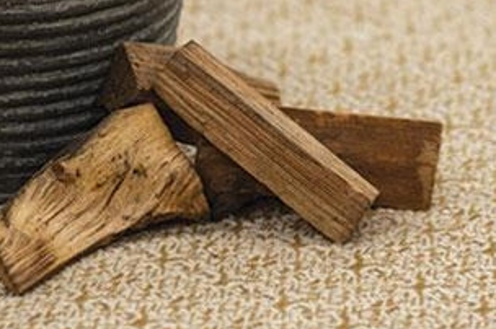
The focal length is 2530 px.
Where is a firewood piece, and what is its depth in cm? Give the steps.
Location: (353, 144)
Opposite edges: (196, 170), (438, 150)
Apparent size = √((438 − 196)² + (170 − 150)²) = 243 px
True size ≈ 10.7 cm
Distance = focal length × true size / apparent size = 2530 × 10.7 / 243 = 111.4 cm
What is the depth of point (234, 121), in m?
1.101
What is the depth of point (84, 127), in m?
1.140
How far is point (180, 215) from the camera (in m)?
1.103
